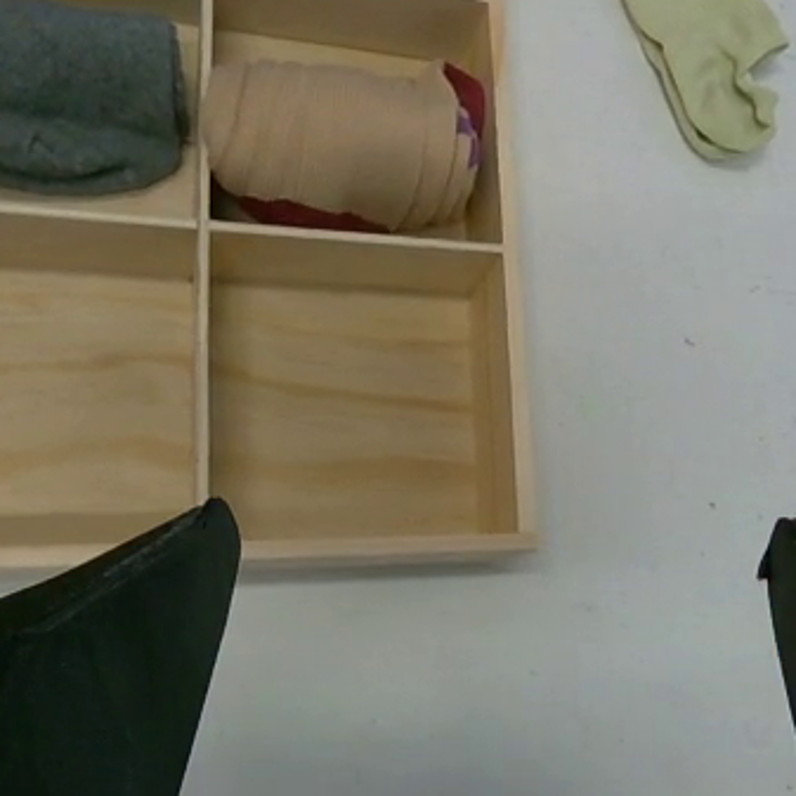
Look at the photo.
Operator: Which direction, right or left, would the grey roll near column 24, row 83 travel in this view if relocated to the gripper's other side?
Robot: right
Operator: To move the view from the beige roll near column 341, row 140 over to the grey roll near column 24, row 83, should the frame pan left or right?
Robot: left
